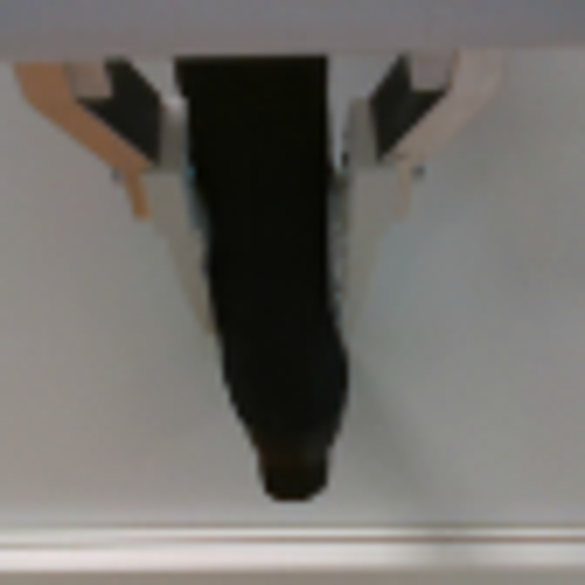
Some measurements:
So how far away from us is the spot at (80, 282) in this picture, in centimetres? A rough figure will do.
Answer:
37 centimetres
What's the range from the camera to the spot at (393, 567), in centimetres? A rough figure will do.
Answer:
45 centimetres
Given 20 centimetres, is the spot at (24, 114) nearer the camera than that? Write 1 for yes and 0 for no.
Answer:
0
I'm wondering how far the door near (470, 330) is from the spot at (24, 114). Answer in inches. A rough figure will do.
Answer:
10 inches
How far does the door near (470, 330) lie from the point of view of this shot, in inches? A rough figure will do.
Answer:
16 inches
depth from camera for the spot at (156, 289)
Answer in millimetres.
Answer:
377 millimetres
